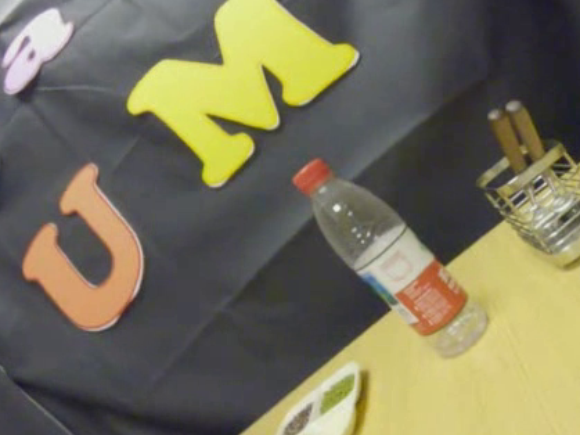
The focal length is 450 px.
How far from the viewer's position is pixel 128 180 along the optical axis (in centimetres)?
83.4

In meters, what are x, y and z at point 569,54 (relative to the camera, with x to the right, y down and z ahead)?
(0.439, -0.366, 0.632)

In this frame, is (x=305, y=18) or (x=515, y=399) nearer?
(x=515, y=399)

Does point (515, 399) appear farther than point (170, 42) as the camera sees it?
No

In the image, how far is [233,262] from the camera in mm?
794

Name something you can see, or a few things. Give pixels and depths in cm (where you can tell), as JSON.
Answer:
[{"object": "water bottle", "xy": [392, 258]}, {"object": "divided tray", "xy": [317, 425], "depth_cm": 44.9}, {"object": "wire holder", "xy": [551, 204]}]

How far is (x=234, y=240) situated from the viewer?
79.1cm

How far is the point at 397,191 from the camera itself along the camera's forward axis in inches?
28.39

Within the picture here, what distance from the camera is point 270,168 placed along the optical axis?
0.77 meters

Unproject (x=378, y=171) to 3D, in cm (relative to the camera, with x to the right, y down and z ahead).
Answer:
(14.0, -8.8, 72.5)

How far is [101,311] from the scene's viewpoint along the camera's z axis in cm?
86.2

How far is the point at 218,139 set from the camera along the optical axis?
2.582 ft

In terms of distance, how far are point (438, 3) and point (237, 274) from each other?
64.4 cm

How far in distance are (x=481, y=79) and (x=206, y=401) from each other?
845 mm

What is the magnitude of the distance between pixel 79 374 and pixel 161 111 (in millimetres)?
631

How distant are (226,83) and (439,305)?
61.2 cm

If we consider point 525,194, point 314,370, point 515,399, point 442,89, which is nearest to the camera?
point 515,399

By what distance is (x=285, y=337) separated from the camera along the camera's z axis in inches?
30.91
